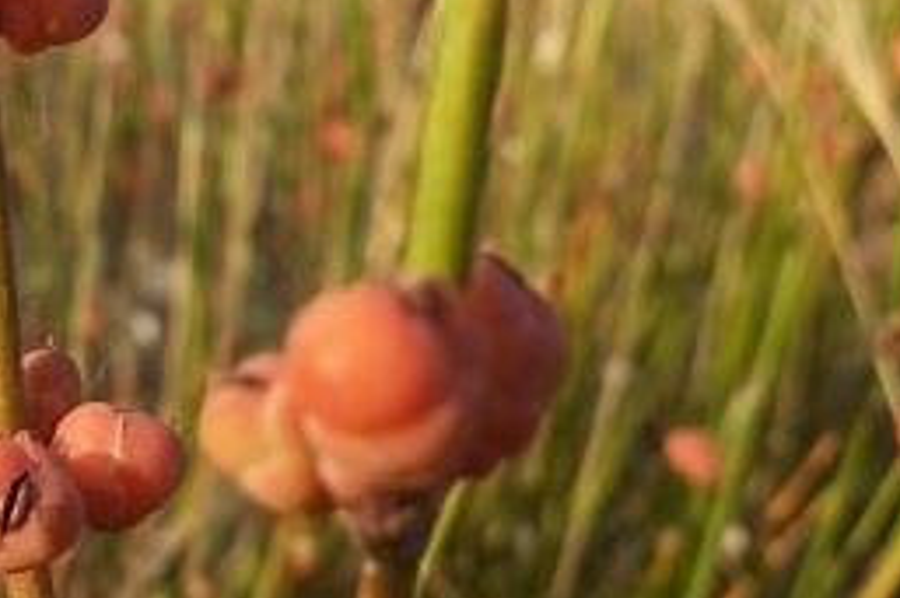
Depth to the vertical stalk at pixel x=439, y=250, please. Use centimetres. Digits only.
13.8
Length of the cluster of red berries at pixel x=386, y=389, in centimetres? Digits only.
1.3
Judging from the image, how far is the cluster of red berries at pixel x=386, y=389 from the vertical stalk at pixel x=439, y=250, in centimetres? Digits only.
0.7
